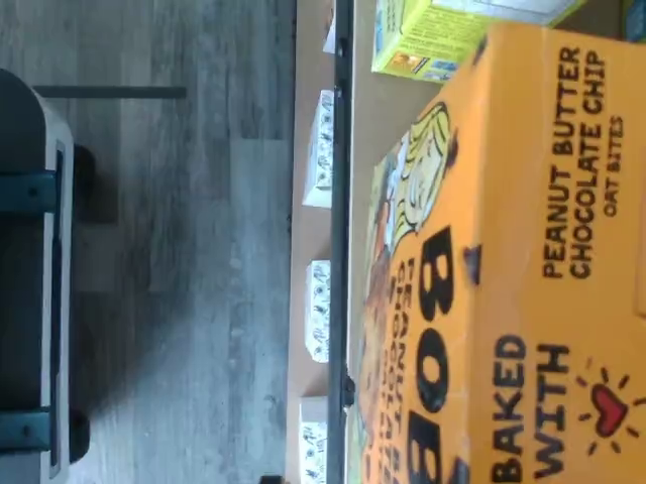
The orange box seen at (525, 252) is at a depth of 12.2 centimetres.
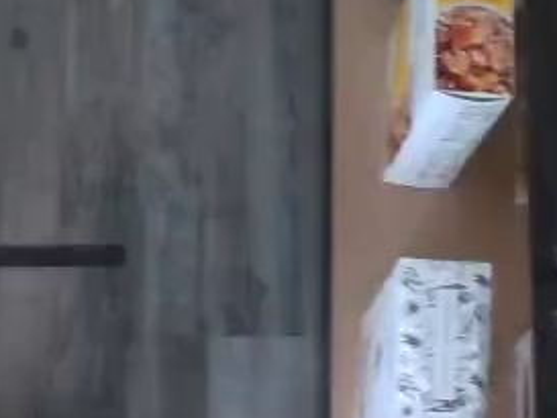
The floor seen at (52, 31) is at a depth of 115.0 centimetres.
